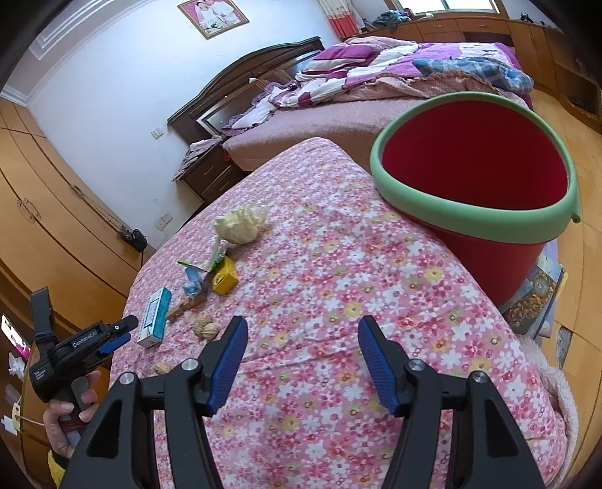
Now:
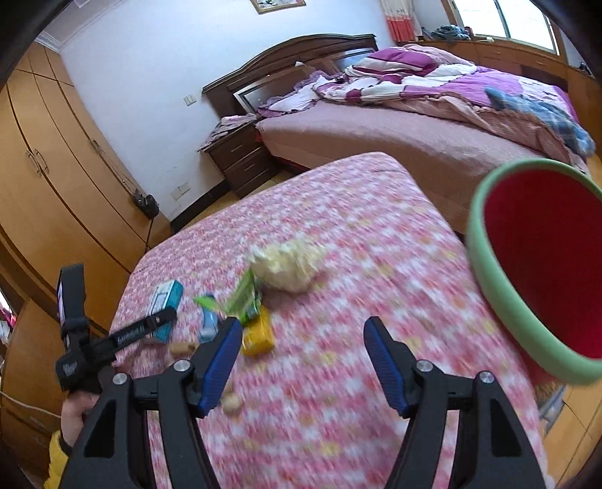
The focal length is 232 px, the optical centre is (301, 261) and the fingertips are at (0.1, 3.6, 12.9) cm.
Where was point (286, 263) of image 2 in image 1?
[237, 219]
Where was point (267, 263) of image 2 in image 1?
[225, 223]
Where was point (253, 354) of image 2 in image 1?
[224, 293]
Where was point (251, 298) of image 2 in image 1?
[218, 251]
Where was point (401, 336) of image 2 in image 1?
[322, 243]
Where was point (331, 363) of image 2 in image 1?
[276, 276]
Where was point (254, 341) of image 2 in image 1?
[221, 277]
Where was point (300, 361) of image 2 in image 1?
[256, 283]
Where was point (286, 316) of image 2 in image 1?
[245, 260]
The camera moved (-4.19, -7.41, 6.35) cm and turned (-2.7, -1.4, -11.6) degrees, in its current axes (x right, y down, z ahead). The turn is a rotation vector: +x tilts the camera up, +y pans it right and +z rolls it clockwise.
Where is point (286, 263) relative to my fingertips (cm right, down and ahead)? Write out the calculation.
In image 1: (237, 219)
Lens distortion: small
Without the rotation = (237, 219) rotated by (2.7, 1.4, 11.6) degrees = (253, 196)
Parallax in y = 196 - 263 = -67 px
Pixels from centre = 196 - 261 = -65 px
Depth = (focal length * move down - pixels from centre * move ahead) / parallax = (232 * (-7.41) - (-65) * 6.35) / (-67) = (-1719.12 - (-412.75)) / (-67) = -1306.37 / (-67) = 19.5 cm
Right of the camera = (x - centre x) * depth / focal length = (286 - 301) * 19.5 / 232 = -1.3 cm
Down from the camera = (y - centre y) * depth / focal length = (263 - 261) * 19.5 / 232 = 0.2 cm
Offset = (right, down, depth) - fingertips = (-1.3, 0.2, 19.5) - (0.1, 3.6, 12.9) = (-1.4, -3.4, 6.6) cm
Between the fingers? no
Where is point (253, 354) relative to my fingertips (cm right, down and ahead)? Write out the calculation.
In image 1: (224, 293)
Lens distortion: too large to triangulate
Estimated depth ~ 18.2 cm
Right of the camera ~ -4.1 cm
Down from the camera ~ 7.9 cm
Offset = (right, down, depth) - fingertips = (-4.1, 7.9, 18.2) - (0.1, 3.6, 12.9) = (-4.2, 4.3, 5.3) cm
Between the fingers? no
